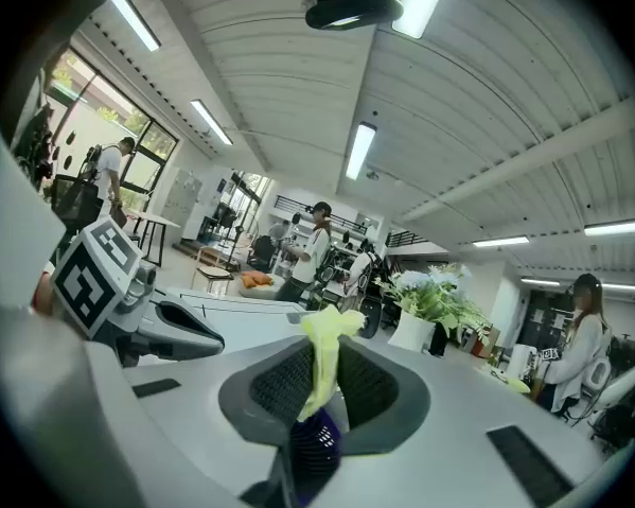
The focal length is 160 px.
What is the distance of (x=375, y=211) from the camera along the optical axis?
3846 millimetres

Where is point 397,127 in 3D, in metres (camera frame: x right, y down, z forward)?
(0.954, -1.570, 1.553)

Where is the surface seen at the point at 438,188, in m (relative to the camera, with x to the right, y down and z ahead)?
(2.041, -1.141, 2.215)

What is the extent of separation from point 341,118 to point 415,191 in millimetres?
1886

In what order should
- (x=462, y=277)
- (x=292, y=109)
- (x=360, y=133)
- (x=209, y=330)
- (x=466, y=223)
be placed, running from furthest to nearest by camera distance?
(x=466, y=223)
(x=292, y=109)
(x=360, y=133)
(x=462, y=277)
(x=209, y=330)

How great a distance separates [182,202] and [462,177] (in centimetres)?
568.6

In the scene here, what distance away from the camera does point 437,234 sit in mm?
3660

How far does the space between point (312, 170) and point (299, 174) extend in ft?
1.809

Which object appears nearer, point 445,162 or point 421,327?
point 421,327

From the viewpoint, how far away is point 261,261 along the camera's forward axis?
372.3 centimetres

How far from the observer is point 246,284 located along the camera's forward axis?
265.5 centimetres

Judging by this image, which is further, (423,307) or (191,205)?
(191,205)

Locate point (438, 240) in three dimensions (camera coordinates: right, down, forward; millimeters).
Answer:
(3238, -388, 3660)

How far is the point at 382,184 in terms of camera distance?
9.590ft

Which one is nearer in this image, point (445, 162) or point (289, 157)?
point (445, 162)

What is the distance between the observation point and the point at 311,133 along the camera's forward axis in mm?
2226

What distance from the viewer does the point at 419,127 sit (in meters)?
1.391

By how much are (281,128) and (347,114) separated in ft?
4.409

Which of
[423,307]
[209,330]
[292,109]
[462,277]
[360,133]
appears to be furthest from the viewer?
[292,109]

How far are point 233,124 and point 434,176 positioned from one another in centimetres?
355.8

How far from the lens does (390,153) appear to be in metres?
2.035

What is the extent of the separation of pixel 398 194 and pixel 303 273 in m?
2.709

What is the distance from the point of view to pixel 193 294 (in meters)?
0.503
